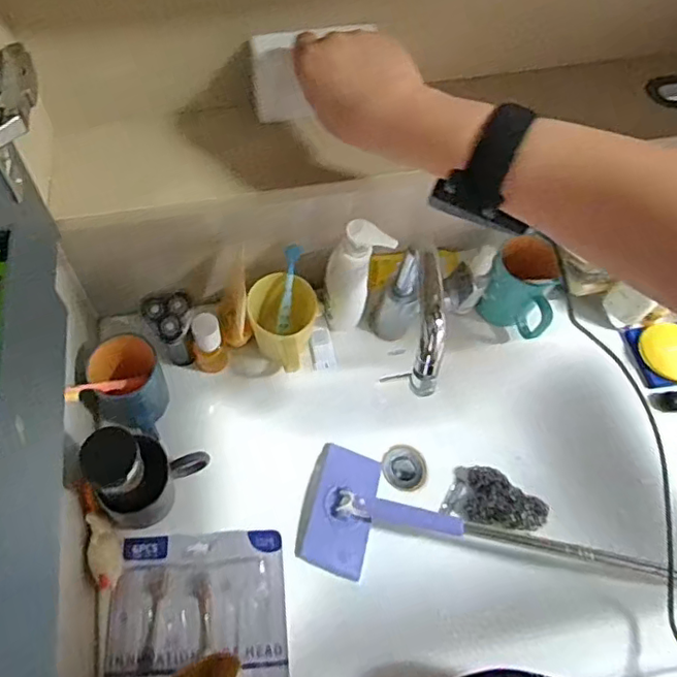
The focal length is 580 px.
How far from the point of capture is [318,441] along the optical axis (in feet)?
2.831

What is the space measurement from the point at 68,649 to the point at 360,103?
22.43 inches

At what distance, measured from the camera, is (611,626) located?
2.322 feet

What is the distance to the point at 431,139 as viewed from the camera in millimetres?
354

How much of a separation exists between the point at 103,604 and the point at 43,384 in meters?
0.415

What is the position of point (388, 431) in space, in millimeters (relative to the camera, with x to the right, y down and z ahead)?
(65, 126, 905)

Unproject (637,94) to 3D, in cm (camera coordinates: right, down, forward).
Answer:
(33.4, -28.2, 66.7)

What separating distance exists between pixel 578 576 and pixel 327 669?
302 mm

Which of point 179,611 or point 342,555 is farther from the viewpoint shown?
point 342,555

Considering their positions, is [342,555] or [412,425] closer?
[342,555]

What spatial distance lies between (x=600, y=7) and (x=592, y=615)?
0.672m

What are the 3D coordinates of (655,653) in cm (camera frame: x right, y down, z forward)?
(30.1, 29.5, 67.2)

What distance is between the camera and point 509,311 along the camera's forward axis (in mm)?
814

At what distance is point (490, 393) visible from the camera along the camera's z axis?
0.867 metres

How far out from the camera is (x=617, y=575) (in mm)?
739

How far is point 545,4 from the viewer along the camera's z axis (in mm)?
677

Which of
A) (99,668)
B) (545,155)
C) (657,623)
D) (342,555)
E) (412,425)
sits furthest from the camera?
(412,425)

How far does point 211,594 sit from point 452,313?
46.1cm

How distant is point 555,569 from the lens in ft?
2.514

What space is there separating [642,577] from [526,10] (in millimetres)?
658

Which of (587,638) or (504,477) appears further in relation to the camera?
(504,477)

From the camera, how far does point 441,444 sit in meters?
0.905

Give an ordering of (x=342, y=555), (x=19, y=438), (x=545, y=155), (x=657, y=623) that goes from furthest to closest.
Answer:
(x=342, y=555)
(x=657, y=623)
(x=545, y=155)
(x=19, y=438)
